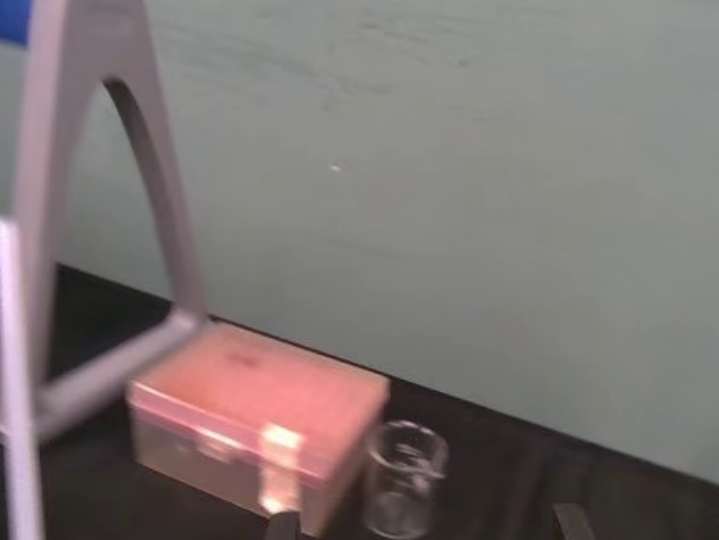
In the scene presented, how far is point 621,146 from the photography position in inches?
23.49

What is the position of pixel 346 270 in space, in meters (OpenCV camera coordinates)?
(-0.015, 0.002, 0.768)

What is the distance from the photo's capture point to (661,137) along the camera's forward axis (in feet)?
1.901

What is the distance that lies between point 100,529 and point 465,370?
514 millimetres

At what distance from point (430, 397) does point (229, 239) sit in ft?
1.523

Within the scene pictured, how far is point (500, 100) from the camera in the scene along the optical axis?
2.062 ft

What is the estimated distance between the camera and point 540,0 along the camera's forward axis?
0.585 m

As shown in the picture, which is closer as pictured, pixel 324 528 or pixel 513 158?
pixel 324 528

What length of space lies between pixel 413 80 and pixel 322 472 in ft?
1.549

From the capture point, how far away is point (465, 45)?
0.625 metres

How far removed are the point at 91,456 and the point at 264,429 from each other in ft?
0.378

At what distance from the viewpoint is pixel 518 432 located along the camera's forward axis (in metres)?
0.405

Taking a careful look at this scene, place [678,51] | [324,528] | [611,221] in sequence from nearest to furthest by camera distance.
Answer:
[324,528] < [678,51] < [611,221]

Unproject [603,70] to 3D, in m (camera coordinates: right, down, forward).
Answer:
(0.228, -0.186, 0.581)

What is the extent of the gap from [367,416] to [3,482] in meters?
0.192

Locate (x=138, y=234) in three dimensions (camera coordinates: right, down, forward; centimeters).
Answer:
(-30.0, -4.8, 87.0)

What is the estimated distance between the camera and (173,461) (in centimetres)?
33.3

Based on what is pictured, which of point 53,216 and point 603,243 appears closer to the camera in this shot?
point 53,216

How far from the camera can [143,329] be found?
18.84 inches

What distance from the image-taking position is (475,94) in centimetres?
63.7

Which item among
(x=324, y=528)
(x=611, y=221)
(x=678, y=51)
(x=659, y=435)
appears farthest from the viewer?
(x=659, y=435)

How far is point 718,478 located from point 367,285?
45.8 cm

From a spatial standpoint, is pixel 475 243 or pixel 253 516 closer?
pixel 253 516
